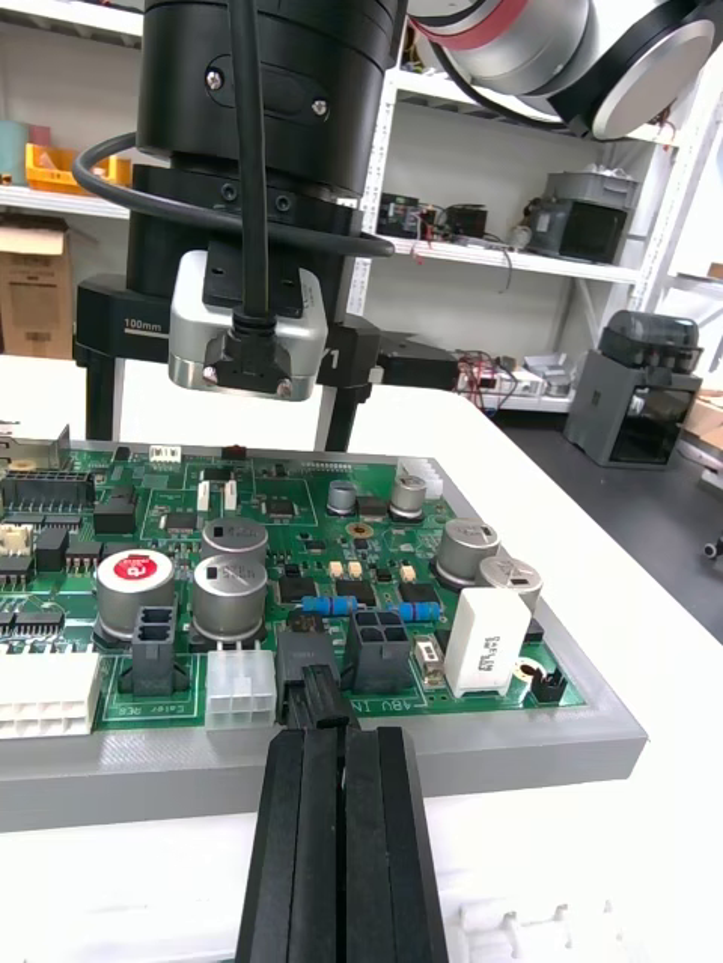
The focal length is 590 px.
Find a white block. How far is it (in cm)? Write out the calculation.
Pixel: (484, 643)
Opposite edges: (474, 692), (500, 589)
Apparent size = sqrt((500 - 474)^2 + (692 - 589)^2) = 106 px
Physical size ≈ 2.6 cm
Depth = focal length * physical size / apparent size = 590 * 2.6 / 106 = 14.5 cm
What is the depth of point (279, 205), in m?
0.198
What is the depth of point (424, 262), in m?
2.803
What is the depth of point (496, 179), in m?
2.745
